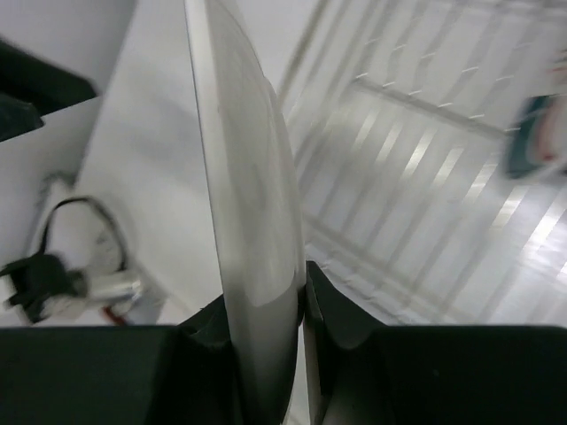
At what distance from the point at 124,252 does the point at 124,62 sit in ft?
1.11

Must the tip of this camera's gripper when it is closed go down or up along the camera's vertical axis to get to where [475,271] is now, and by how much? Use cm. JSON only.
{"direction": "down", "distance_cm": 2.9}

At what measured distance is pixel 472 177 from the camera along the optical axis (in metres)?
0.33

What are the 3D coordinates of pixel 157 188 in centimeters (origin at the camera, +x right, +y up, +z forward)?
(-21.1, 4.5, 55.4)

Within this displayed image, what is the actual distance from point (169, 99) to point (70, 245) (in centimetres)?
36.2

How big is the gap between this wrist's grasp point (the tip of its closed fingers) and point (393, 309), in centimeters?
24.7

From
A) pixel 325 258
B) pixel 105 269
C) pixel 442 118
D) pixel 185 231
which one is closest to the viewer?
pixel 442 118

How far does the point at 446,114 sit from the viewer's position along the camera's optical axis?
0.34 metres

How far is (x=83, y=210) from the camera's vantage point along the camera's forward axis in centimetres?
65.6

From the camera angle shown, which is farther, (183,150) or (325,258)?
(183,150)

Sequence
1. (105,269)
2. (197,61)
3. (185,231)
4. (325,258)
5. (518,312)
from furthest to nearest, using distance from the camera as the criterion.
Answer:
(105,269)
(185,231)
(325,258)
(518,312)
(197,61)

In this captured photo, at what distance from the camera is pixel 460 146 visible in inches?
13.07

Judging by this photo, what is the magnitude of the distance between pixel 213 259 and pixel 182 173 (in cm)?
14.5

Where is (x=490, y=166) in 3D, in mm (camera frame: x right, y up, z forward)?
(184, 47, 318)

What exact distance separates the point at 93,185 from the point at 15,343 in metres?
0.71

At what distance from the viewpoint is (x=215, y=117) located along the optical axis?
73 mm

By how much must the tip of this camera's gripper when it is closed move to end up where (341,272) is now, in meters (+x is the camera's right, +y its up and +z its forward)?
(0.060, -0.040, 0.240)

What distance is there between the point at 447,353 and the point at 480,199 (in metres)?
0.33

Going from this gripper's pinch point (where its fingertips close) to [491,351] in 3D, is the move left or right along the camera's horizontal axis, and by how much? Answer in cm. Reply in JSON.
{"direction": "right", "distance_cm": 2.2}

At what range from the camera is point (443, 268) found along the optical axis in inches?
13.19

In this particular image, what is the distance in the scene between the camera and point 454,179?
0.33m

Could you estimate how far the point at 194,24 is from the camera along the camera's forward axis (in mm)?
73

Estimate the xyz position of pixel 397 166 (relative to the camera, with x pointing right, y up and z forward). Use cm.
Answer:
(11.2, 5.2, 36.2)

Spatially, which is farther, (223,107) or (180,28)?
(180,28)

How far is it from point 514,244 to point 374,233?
0.13 meters

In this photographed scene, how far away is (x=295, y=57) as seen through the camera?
1.417 ft
